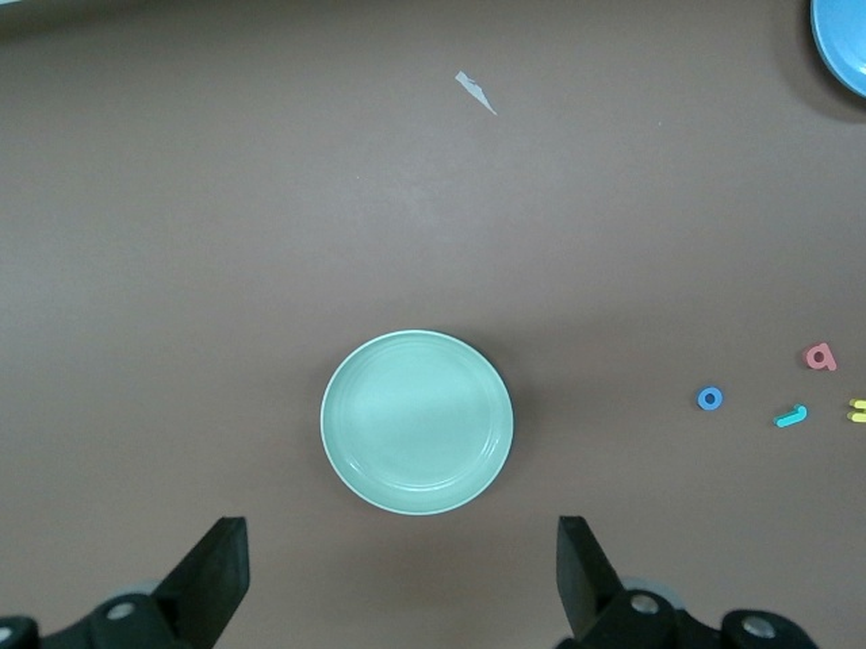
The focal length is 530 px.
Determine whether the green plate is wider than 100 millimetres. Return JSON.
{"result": true}
